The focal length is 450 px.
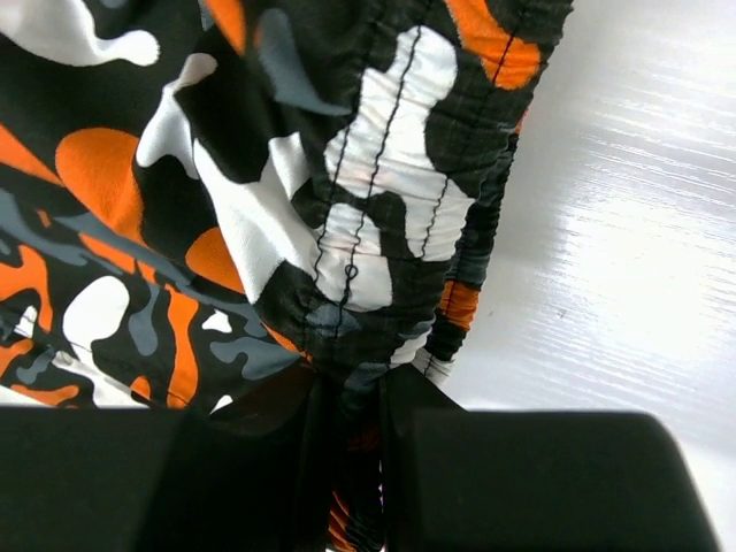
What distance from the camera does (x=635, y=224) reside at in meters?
0.122

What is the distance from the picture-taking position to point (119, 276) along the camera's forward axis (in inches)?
6.98

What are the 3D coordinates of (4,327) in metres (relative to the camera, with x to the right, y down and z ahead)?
(-0.170, 0.025, 0.202)

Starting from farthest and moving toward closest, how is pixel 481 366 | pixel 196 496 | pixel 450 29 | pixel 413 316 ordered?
pixel 481 366, pixel 413 316, pixel 450 29, pixel 196 496

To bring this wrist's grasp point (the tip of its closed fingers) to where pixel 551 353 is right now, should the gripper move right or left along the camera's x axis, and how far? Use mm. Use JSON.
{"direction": "right", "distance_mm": 65}

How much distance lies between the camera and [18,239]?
177 millimetres

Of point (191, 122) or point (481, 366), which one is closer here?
point (191, 122)

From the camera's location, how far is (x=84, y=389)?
20.0 centimetres

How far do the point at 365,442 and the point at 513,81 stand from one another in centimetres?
8.3

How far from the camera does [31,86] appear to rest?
0.135 m

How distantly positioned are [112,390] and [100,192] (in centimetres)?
10.0

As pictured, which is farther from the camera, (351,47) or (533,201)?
(533,201)

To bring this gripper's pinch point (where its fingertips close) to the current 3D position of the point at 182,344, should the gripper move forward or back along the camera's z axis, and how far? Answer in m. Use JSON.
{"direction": "forward", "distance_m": 0.029}

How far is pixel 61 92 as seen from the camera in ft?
0.445

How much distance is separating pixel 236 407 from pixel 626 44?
0.372 ft

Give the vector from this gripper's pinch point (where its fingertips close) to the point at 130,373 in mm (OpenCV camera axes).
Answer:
(-101, 24, 43)

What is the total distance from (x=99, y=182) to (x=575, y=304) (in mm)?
154

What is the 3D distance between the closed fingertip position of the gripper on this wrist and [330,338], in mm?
48

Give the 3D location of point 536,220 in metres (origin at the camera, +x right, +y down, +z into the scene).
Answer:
(0.046, -0.015, 0.131)

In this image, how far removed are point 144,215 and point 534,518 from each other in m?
0.141

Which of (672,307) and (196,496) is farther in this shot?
(672,307)

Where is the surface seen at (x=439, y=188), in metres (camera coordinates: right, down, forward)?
(0.012, -0.017, 0.090)

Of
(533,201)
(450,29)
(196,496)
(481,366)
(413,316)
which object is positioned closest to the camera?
(196,496)

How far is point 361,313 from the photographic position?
0.326 ft

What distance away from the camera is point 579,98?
11.1cm

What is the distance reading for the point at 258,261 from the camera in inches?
4.42

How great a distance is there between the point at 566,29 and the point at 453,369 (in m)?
0.117
